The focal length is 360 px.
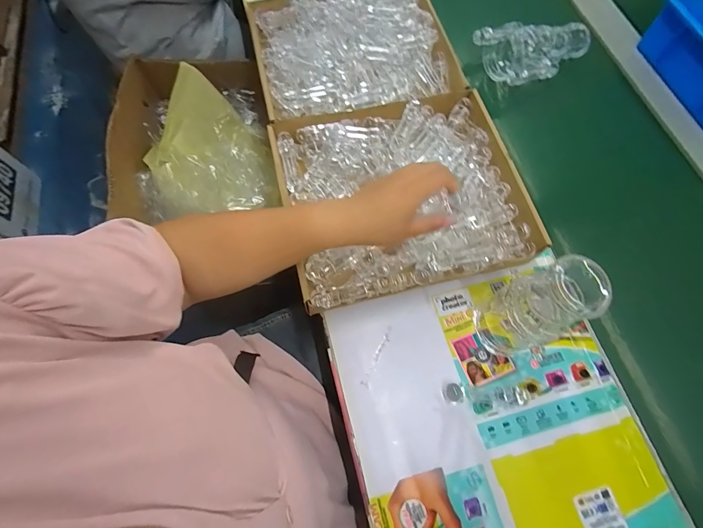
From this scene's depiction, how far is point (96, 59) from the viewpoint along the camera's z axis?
5.419ft

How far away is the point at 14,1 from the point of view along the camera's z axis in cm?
161.6

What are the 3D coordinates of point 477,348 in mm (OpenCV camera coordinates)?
(159, 106, 453)

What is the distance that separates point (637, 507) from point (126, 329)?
54.1 cm

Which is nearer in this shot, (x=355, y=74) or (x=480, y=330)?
(x=480, y=330)

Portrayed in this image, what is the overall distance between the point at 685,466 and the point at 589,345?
867mm

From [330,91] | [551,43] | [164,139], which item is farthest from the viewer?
[164,139]

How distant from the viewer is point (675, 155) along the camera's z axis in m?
0.74

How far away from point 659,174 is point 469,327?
0.66 m

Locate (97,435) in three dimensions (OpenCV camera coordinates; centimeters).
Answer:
(-14.9, 10.1, 21.0)

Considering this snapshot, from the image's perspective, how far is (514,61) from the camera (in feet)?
2.02

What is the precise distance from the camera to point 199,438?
255 mm

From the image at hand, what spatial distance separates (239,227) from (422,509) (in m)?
0.36

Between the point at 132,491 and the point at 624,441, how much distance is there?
1.627 ft

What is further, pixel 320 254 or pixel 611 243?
pixel 611 243

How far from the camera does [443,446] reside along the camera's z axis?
0.41 m

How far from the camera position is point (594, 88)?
0.74 m

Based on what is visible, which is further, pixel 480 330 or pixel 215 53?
pixel 215 53

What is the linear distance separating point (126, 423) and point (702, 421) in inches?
52.42

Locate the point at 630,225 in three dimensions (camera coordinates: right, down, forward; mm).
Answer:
(644, -89, 827)

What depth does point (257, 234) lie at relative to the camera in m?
0.38

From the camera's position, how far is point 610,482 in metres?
0.40

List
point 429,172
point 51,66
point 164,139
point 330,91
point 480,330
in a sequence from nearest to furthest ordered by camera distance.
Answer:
1. point 429,172
2. point 480,330
3. point 330,91
4. point 164,139
5. point 51,66
